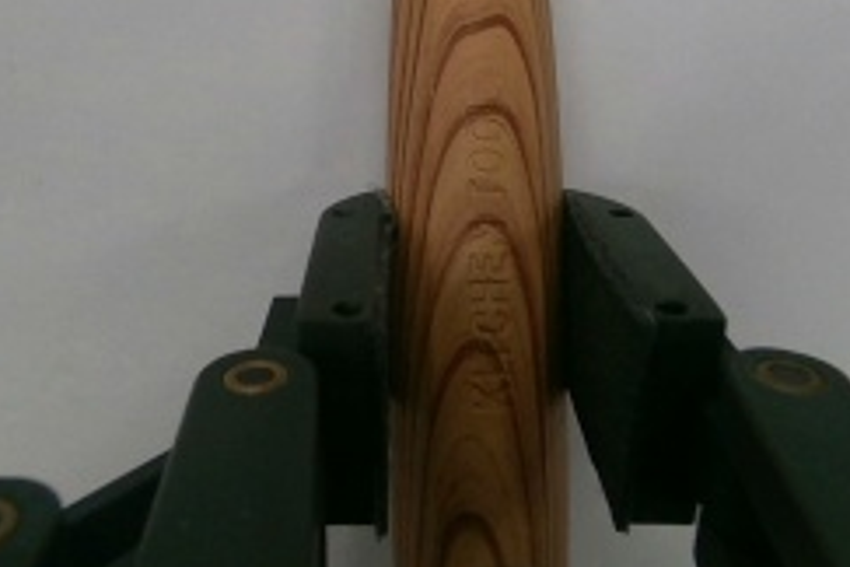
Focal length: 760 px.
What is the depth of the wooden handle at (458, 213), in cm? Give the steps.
Physical span: about 2.0 cm
Endpoints: (397, 214), (558, 212)
Span in pixels = sqrt((558 - 397)^2 + (214 - 212)^2) = 161 px
Depth = focal length * physical span / span in pixels = 760 * 2.0 / 161 = 9.4 cm
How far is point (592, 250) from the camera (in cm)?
8.5
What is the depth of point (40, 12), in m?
0.12
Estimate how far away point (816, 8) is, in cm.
11.5
